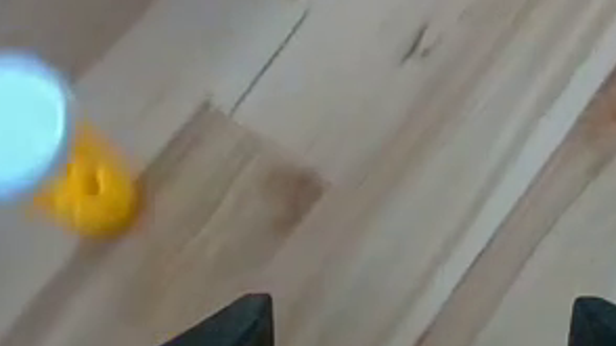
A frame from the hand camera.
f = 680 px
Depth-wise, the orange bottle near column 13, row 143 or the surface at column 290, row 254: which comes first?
The orange bottle near column 13, row 143
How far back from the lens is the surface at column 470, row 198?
20.5 cm
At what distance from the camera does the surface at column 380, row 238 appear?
20.4 cm
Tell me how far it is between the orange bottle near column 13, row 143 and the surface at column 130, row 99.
8.8 cm
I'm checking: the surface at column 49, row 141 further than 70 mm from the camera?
Yes
